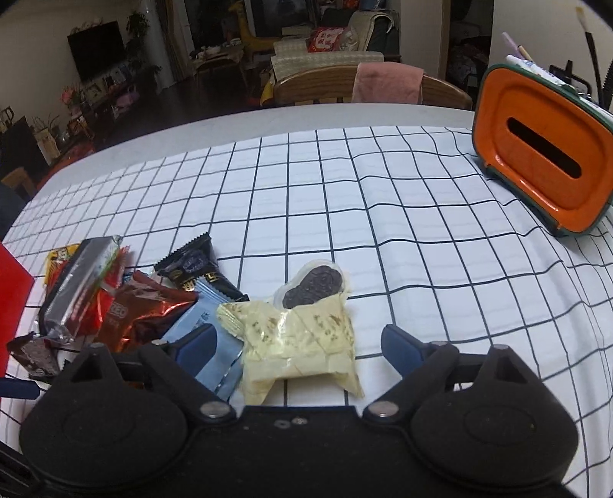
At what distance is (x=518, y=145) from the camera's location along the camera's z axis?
8.61 inches

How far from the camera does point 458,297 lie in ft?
0.628

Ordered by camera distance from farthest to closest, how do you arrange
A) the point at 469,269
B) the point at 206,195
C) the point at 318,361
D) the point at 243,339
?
the point at 206,195
the point at 469,269
the point at 243,339
the point at 318,361

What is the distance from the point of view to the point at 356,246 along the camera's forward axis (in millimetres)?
233

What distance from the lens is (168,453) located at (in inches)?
1.57

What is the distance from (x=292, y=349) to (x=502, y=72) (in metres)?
0.320

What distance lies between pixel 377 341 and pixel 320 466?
0.484 ft

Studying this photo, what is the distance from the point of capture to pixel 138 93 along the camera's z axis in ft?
9.242

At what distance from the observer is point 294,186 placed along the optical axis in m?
0.291

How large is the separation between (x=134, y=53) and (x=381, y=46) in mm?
3535

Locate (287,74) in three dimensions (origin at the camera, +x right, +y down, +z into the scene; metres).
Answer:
(-0.079, -1.126, 1.461)

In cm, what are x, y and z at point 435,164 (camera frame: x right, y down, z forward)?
(15.7, -11.3, 29.6)

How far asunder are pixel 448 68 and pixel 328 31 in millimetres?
1570

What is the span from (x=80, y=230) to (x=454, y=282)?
428 millimetres

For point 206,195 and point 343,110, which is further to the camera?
point 343,110

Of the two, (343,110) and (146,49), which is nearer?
(343,110)

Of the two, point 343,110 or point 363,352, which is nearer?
point 363,352

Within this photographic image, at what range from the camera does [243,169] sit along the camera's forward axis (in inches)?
12.68

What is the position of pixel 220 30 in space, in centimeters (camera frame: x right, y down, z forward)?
(-123.6, -354.9, 319.3)

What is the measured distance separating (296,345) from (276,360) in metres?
0.013

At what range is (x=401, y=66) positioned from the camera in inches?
19.12

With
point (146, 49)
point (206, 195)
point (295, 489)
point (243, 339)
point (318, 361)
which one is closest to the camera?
point (295, 489)

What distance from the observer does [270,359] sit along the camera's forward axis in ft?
0.456
